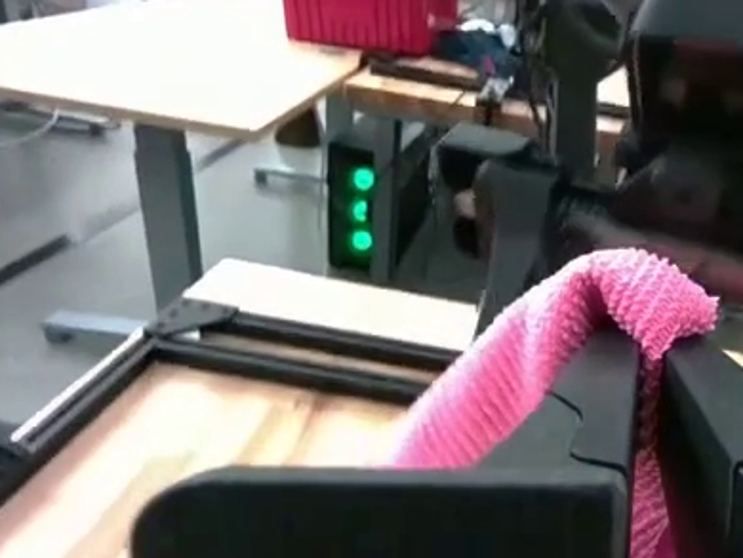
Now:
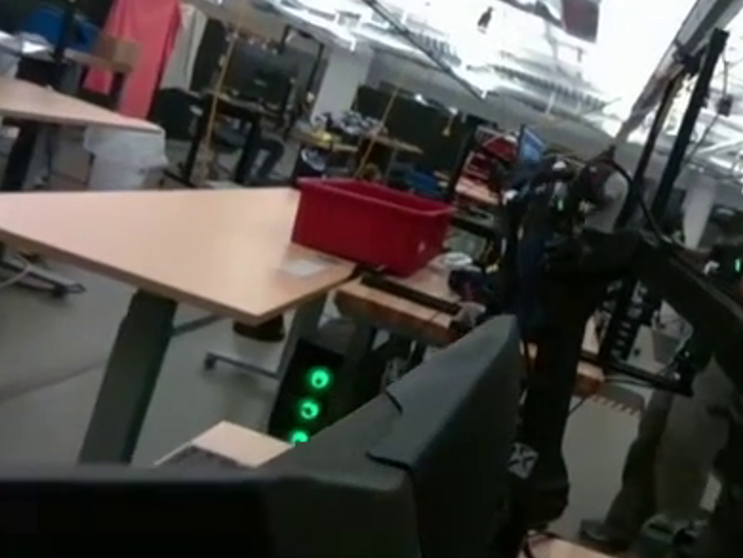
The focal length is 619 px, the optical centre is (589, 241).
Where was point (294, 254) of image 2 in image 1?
[292, 53]
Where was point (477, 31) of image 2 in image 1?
out of view
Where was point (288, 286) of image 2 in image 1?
[291, 92]
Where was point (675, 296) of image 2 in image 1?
moved
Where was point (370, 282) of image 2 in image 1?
[381, 70]
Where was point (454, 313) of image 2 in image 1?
[479, 89]
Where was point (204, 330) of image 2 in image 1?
[247, 147]
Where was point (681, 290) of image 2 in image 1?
moved
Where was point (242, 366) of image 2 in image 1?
[294, 177]
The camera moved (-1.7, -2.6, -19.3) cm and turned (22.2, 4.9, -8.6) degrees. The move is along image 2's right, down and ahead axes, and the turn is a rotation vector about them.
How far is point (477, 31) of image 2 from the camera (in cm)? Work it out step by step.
In image 1: out of view, so can't triangulate
Estimated depth ~ 517.8 cm
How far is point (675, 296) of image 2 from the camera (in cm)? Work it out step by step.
In image 1: it moved, so can't triangulate
Estimated depth ~ 60.8 cm
